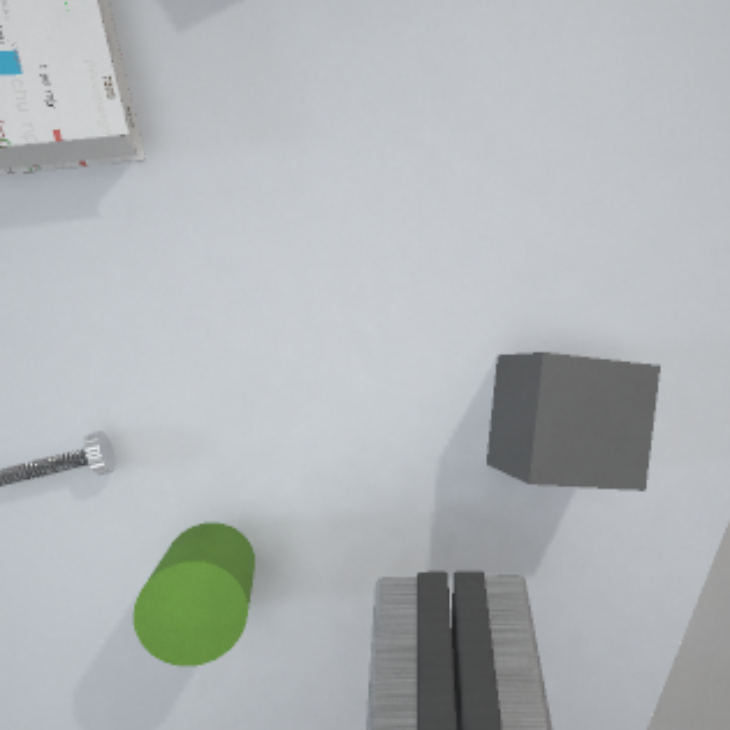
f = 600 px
### Estimate how far from the lens the cylinder located at (198, 596) is. (in mm) Format: JSON
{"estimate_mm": 175}

### What's the z-distance of the block located at (573, 420) from the camera, in mm? Format: JSON
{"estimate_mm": 193}

### How far off is the cylinder located at (198, 596) from the bolt located at (45, 466), in mm? Format: JSON
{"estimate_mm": 71}

### Distance of the bolt located at (45, 466) from the lens, in mm? Format: JSON
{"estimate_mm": 205}

### What depth would a depth sensor at the camera report for the spot at pixel (409, 448), in mm? Format: JSON
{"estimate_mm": 230}

